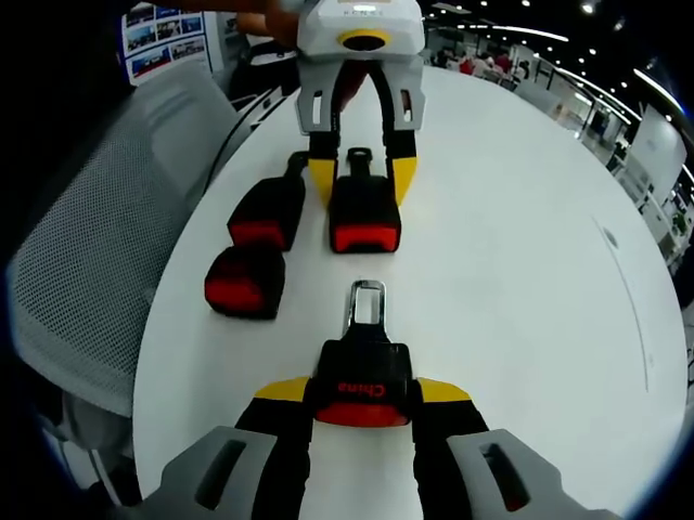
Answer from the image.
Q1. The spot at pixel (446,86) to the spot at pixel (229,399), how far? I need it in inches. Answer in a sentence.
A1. In the real scene, the spot at pixel (446,86) and the spot at pixel (229,399) are separated by 37.5 inches, point to point.

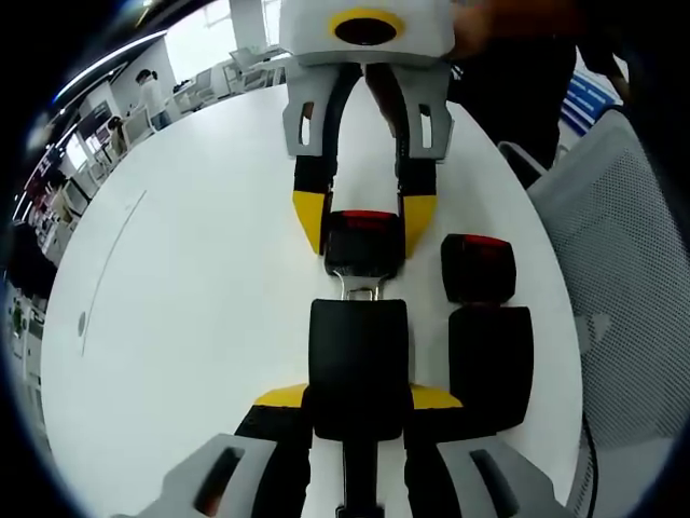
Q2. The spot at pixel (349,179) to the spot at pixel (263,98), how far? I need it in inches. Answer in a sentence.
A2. In the real scene, the spot at pixel (349,179) and the spot at pixel (263,98) are separated by 15.6 inches, point to point.

